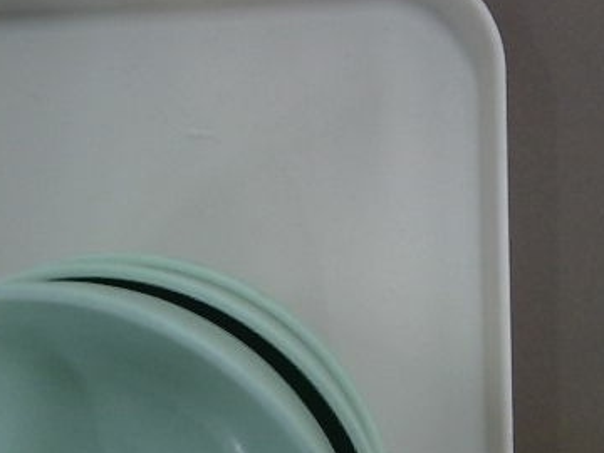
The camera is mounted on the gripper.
Question: Would you say the surface at 119,108 or the surface at 165,316 is farther from the camera?
Answer: The surface at 119,108

Question: How far is the surface at 596,22 from where the picture was taken, in m?
Answer: ~0.224 metres

Question: Along the viewing direction, how far away is the surface at 316,51, in m?
Answer: ~0.232 metres

